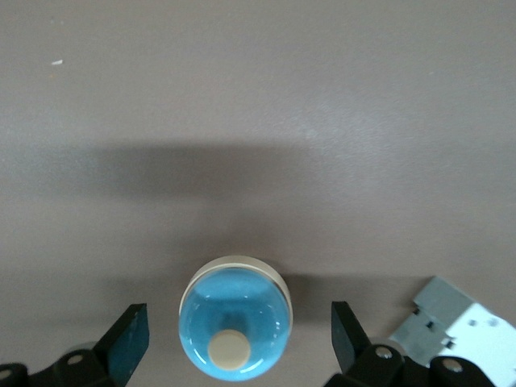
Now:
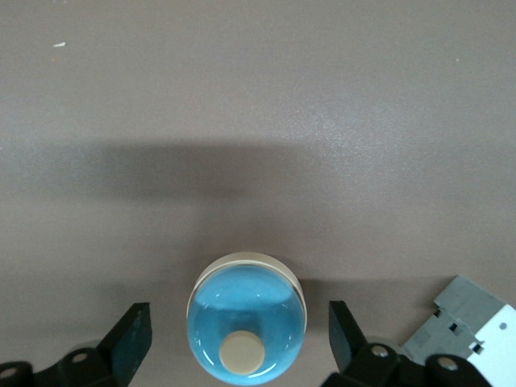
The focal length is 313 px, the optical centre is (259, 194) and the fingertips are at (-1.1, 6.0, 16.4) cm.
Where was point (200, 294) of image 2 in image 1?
[191, 296]
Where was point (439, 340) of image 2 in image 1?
[417, 337]
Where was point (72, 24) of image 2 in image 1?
[68, 39]
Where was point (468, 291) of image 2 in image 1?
[444, 290]
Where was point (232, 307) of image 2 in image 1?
[221, 308]
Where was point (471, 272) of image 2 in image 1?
[447, 272]
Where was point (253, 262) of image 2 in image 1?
[243, 264]
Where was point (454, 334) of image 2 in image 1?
[430, 331]
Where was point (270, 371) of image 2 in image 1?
[257, 367]
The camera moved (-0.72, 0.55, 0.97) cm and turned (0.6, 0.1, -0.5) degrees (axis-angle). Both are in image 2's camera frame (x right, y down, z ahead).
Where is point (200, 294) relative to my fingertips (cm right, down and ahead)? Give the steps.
Same point in image 1: (191, 296)
Lens distortion: small
With the camera's turn undone = (191, 296) rotated by (-0.6, -0.1, 0.5) degrees = (189, 299)
Disparity in x = 189 - 200 = -11 px
Pixels from centre = 189 - 259 = -70 px
Depth = (focal length × move right - pixels from centre × move ahead) / disparity = (313 × (-0.72) - (-70) × 0.97) / (-11) = (-225.36 - (-67.9)) / (-11) = -157.46 / (-11) = 14.3 cm
Right of the camera = (x - centre x) × depth / focal length = (200 - 259) × 14.3 / 313 = -2.7 cm
Down from the camera = (y - centre y) × depth / focal length = (294 - 194) × 14.3 / 313 = 4.6 cm
Offset = (right, down, depth) - fingertips = (-2.7, 4.6, 14.3) - (-1.1, 6.0, 16.4) = (-1.6, -1.4, -2.1) cm
Would the fingertips close on that exact spot? maybe
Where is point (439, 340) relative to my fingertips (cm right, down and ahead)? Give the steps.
Same point in image 1: (417, 337)
Lens distortion: small
With the camera's turn undone = (417, 337) rotated by (-0.6, -0.1, 0.5) degrees = (416, 342)
Disparity in x = 416 - 439 = -23 px
Pixels from centre = 416 - 259 = 157 px
Depth = (focal length × move right - pixels from centre × move ahead) / disparity = (313 × (-0.72) - 157 × 0.97) / (-23) = (-225.36 - 152.29) / (-23) = -377.65 / (-23) = 16.4 cm
Right of the camera ≈ 9.6 cm
Down from the camera ≈ 7.8 cm
Offset = (right, down, depth) - fingertips = (9.6, 7.8, 16.4) - (-1.1, 6.0, 16.4) = (10.7, 1.8, 0.0) cm
Would the fingertips close on that exact spot? no
